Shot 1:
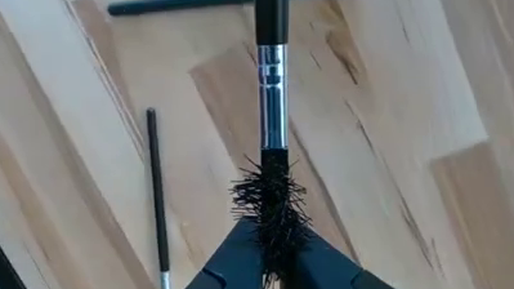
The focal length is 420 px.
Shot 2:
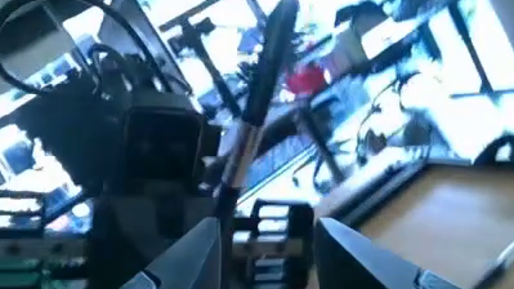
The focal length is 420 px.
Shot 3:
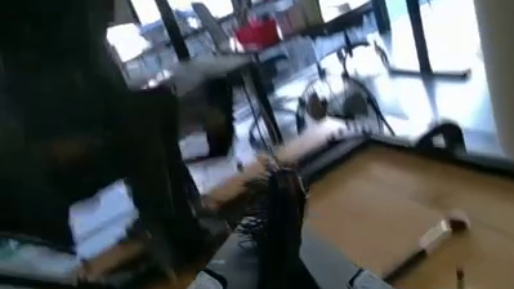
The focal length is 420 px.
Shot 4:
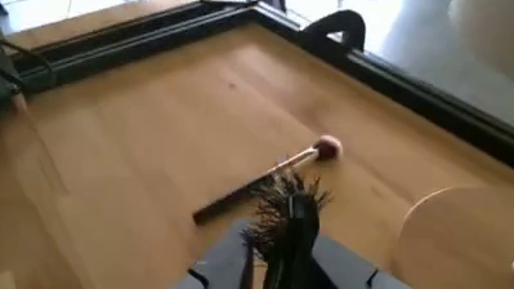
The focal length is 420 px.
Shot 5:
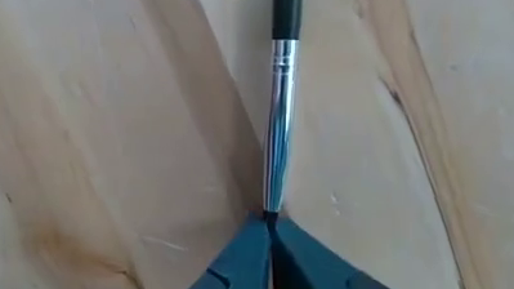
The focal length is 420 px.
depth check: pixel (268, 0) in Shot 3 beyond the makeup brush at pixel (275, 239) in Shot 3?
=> Yes
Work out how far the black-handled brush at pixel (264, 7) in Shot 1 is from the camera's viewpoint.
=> ~3.4 inches
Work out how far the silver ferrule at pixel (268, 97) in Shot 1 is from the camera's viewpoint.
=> ~3.6 inches
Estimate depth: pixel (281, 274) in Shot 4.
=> ~4.0 inches
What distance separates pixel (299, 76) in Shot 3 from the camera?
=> ~137.8 inches
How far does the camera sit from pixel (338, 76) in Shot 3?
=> ~129.5 inches
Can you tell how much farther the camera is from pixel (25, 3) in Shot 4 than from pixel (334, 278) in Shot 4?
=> ~107.0 inches
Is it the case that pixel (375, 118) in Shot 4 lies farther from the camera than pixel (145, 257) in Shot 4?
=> Yes
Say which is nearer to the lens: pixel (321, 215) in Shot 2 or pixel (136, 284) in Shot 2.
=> Pixel (136, 284) in Shot 2
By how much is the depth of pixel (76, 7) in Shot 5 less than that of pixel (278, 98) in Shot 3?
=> 122.5 inches
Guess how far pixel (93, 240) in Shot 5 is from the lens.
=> ~4.3 inches
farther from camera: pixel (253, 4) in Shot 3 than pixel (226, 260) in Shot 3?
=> Yes
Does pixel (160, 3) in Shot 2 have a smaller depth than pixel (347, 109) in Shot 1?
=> No
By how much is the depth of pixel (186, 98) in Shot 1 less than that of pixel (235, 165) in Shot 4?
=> 4.4 inches
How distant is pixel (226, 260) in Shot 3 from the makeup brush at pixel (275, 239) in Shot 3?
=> ~0.7 inches
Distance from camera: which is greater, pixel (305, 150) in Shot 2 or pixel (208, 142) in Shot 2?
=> Pixel (305, 150) in Shot 2
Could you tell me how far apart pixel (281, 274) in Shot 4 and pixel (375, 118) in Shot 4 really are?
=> ~12.9 inches
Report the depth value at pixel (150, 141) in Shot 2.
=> ~9.4 inches
